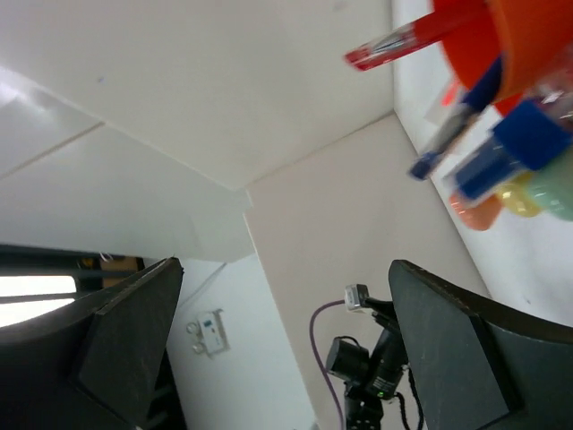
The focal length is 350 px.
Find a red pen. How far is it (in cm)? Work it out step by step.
Pixel: (426, 30)
Endpoints: (411, 22), (423, 46)
Span in the image = sqrt((423 - 411)^2 + (46 - 22)^2) = 27 px
Physical span ≈ 1.2 cm
Distance from the camera = focal length * physical span / span in the image = 350 * 1.2 / 27 = 15.6 cm
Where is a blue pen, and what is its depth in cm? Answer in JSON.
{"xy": [476, 100], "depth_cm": 13.2}
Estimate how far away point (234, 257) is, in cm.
204.7
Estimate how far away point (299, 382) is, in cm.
195.2
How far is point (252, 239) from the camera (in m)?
1.095
